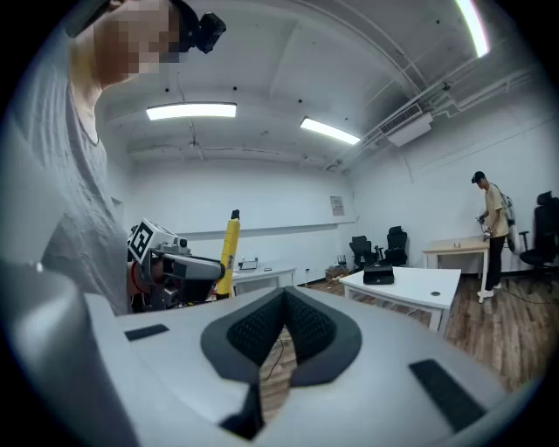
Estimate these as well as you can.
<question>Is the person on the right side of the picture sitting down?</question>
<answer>No, they're standing.</answer>
<question>Kindly provide the distance between the point at (246,196) and the point at (229,254). Reply in plain English.</question>
<answer>2.68 m</answer>
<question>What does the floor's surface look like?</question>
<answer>It has a brown wood-grain plank pattern.</answer>
<question>Which one is more in the foreground, the point at (229,254) or the point at (361,134)? Reply in plain English.</question>
<answer>The point at (229,254) is closest.</answer>
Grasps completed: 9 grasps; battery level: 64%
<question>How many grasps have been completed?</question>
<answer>9 grasps</answer>
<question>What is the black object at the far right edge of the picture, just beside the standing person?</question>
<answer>An office chair.</answer>
